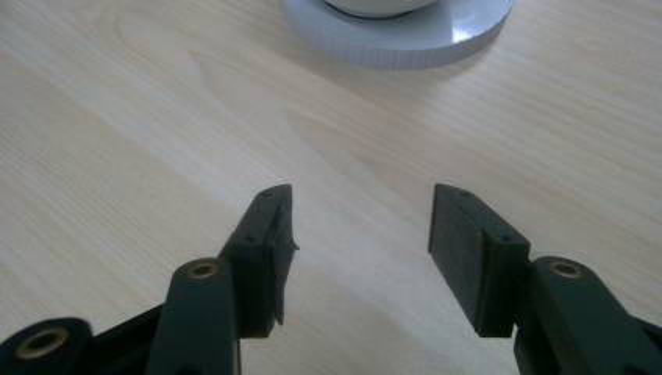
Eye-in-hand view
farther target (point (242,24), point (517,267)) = point (242,24)
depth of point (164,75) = 214 mm
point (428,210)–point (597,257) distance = 81 mm
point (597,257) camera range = 161 mm
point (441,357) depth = 142 mm
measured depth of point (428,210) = 172 mm
